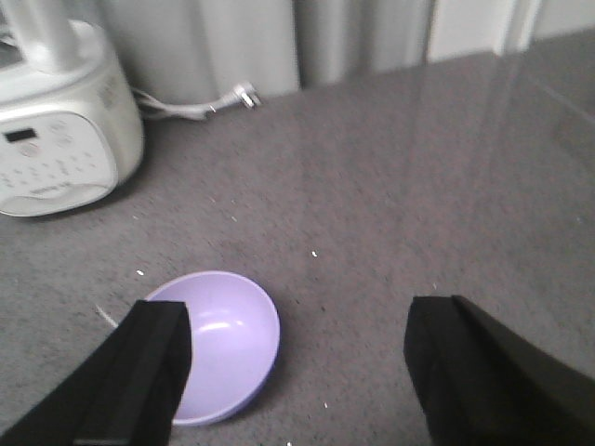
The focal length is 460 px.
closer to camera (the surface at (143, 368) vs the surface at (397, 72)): the surface at (143, 368)
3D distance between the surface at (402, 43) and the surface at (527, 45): 0.206 m
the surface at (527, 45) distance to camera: 0.772 m
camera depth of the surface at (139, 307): 0.105 m
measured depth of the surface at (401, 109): 0.677 m
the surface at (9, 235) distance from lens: 0.568 m
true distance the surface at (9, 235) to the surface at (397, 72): 0.602 m
